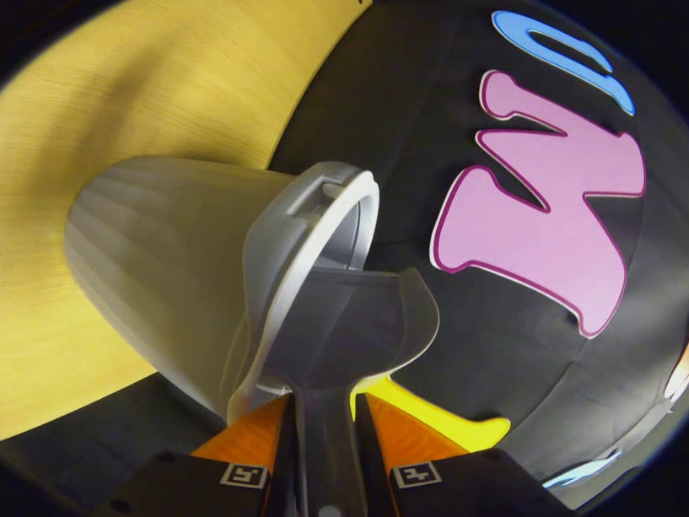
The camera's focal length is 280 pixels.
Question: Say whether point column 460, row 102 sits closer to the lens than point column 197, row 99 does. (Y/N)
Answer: N

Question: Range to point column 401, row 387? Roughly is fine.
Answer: 324 millimetres

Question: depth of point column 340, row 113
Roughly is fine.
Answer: 398 millimetres

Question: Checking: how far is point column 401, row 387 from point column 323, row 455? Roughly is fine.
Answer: 283 millimetres

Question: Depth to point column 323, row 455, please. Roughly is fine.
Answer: 79 millimetres

